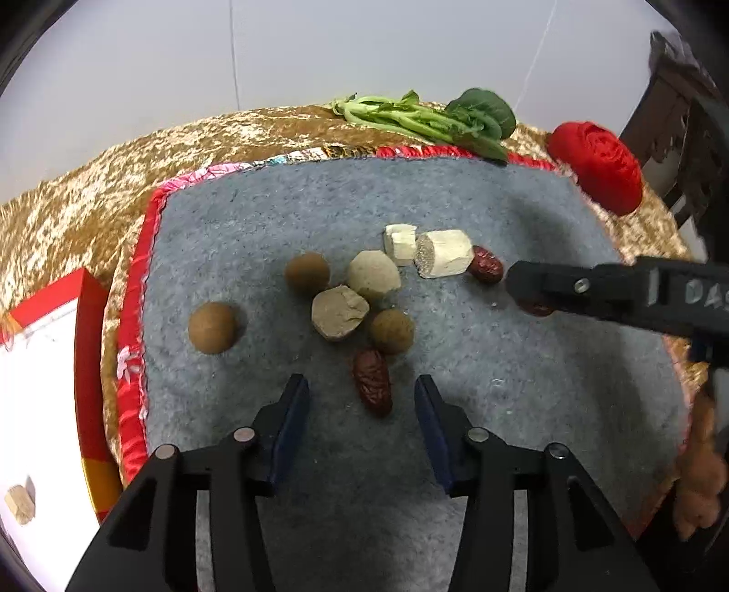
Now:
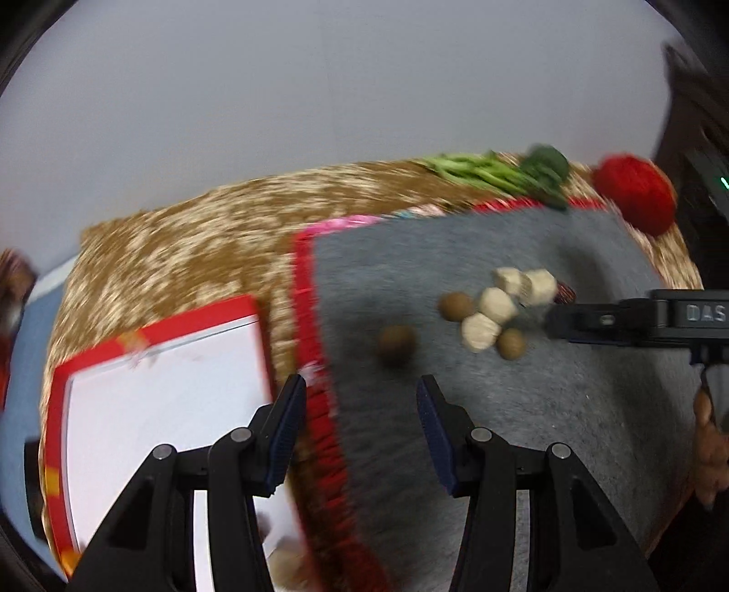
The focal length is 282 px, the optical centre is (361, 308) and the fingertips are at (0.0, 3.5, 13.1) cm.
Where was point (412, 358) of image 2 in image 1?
[239, 343]
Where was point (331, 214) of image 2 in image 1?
[199, 165]
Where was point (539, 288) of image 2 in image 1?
[445, 253]
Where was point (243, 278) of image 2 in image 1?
[96, 247]
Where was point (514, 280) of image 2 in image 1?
[407, 242]
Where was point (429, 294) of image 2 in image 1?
[281, 258]
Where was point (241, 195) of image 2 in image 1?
[125, 154]
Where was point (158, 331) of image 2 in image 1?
[22, 313]
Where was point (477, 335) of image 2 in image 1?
[334, 316]
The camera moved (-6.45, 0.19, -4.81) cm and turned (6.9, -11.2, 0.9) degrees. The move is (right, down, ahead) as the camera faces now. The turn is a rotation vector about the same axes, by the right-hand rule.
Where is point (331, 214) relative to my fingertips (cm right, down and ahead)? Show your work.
Same point in image 1: (199, 165)
Lens distortion: too large to triangulate
Depth ~ 25.7 cm
Right of the camera ~ -2.9 cm
Down from the camera ~ -9.0 cm
From the fingertips = (right, down, depth) - fingertips = (-2.9, -9.0, 25.7) - (0.0, 3.5, 13.1) = (-2.9, -12.5, 12.6) cm
Between the fingers? no
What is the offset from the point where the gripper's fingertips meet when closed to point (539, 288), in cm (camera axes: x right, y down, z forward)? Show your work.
Same point in image 1: (445, 253)
Lens distortion: too large to triangulate
Depth ~ 18.6 cm
Right of the camera ~ 13.8 cm
Down from the camera ~ -1.6 cm
From the fingertips = (right, down, depth) - fingertips = (13.8, -1.6, 18.6) - (0.0, 3.5, 13.1) = (13.8, -5.1, 5.5) cm
Between the fingers? no
